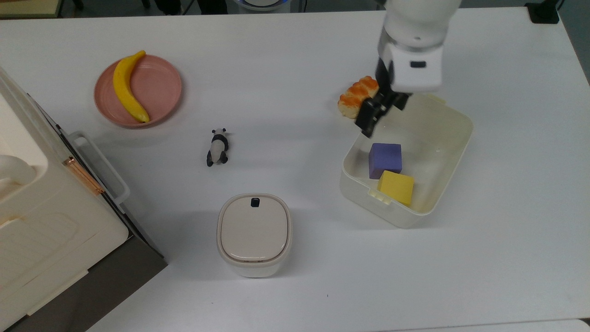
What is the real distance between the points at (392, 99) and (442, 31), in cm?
15.0
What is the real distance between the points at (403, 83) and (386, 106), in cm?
12.7
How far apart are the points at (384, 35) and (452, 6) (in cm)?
10.1
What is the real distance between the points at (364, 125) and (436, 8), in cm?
22.9
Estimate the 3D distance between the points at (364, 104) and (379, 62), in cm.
6.7
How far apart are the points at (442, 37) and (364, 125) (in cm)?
18.6
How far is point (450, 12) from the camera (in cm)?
50.8
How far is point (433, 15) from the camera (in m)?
0.505
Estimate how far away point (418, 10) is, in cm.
50.3
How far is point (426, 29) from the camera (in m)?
0.529
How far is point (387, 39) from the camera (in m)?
0.569
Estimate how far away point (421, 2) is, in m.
0.493
